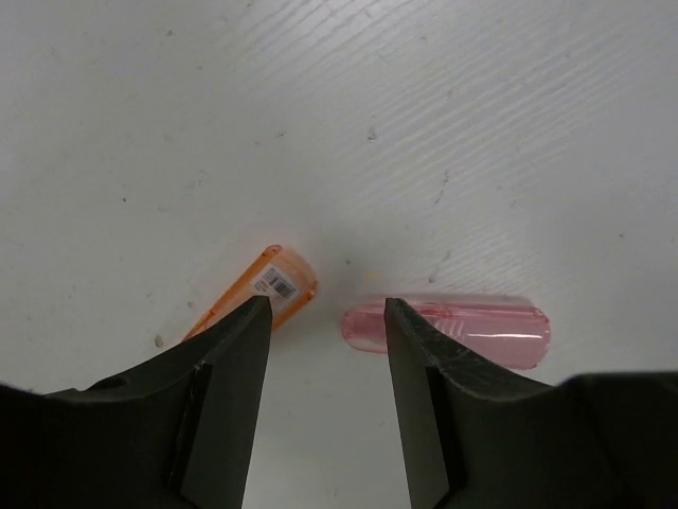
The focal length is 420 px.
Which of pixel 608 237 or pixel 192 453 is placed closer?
pixel 192 453

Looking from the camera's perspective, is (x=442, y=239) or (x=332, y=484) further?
(x=332, y=484)

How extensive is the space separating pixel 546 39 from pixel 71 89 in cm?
17.8

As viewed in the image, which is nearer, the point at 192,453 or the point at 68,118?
the point at 192,453

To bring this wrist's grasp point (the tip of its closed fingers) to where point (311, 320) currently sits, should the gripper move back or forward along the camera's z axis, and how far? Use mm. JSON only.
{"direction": "forward", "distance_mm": 32}

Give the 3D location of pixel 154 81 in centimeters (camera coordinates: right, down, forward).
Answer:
(-7.1, -6.8, 15.5)

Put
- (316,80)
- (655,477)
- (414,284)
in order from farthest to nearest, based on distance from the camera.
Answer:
(414,284) > (316,80) > (655,477)

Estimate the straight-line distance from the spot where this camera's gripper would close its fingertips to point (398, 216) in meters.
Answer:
0.048

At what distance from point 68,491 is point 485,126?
160mm

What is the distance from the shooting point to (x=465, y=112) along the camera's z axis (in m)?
0.156

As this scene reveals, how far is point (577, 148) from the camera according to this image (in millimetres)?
158

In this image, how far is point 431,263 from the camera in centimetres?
17.3

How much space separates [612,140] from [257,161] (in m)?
0.137

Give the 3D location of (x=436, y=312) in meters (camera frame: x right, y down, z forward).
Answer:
(0.039, 0.021, 0.169)

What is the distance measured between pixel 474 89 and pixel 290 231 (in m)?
0.089

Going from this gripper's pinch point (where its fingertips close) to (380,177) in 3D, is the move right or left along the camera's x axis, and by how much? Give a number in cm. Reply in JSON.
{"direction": "right", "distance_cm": 2.1}

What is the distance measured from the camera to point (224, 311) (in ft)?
0.567

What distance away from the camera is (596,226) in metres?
0.167

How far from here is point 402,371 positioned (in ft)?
0.356

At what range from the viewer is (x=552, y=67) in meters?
0.150

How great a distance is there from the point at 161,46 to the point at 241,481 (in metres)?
0.150

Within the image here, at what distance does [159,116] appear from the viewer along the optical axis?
6.26 inches

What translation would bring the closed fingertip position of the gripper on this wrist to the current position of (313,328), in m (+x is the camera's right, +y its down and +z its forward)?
(-0.007, 0.014, 0.033)

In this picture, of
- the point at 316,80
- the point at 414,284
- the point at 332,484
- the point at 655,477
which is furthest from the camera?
the point at 332,484

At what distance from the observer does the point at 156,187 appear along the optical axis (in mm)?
167

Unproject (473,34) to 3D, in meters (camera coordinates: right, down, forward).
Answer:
(0.047, -0.081, 0.148)

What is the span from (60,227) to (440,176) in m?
0.158
